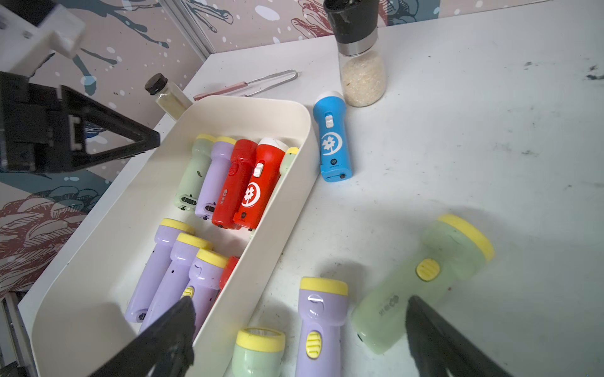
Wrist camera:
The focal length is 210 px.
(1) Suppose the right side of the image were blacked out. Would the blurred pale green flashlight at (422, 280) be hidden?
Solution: yes
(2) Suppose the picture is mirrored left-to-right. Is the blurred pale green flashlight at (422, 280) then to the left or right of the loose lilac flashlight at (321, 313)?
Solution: left
